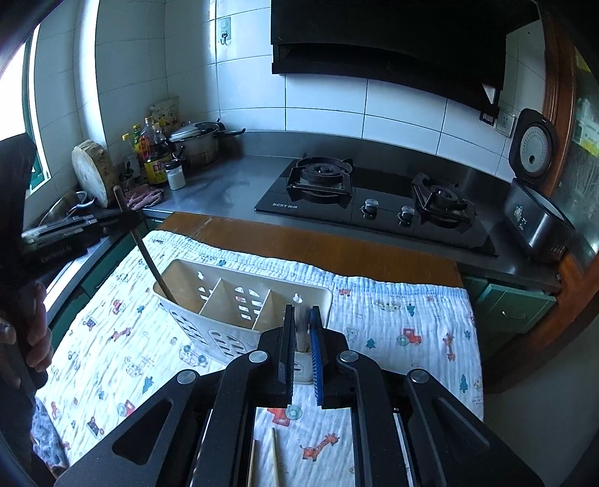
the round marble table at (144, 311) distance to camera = not in the image
the spot at pixel (109, 339) observed depth = 300 millimeters
closer: the white slotted utensil caddy or the spot at pixel (357, 289) = the white slotted utensil caddy
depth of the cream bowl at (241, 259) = cream bowl not visible
more remote of the spot at pixel (284, 268) and the printed cloth at (404, 337) = the spot at pixel (284, 268)
